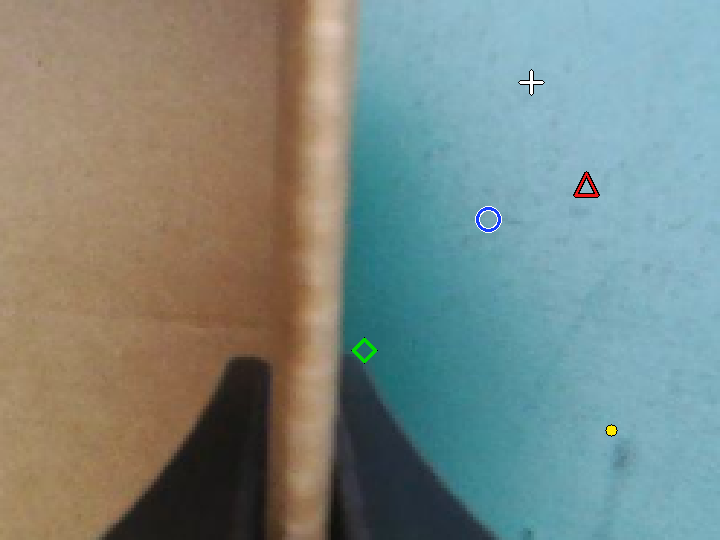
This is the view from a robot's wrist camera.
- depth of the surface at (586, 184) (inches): 11.3
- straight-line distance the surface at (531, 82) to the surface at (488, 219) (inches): 1.8
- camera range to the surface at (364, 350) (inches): 11.6
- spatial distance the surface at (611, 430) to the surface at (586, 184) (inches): 3.0
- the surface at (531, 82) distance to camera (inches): 11.3
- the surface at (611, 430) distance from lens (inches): 11.4
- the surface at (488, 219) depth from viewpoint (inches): 11.4
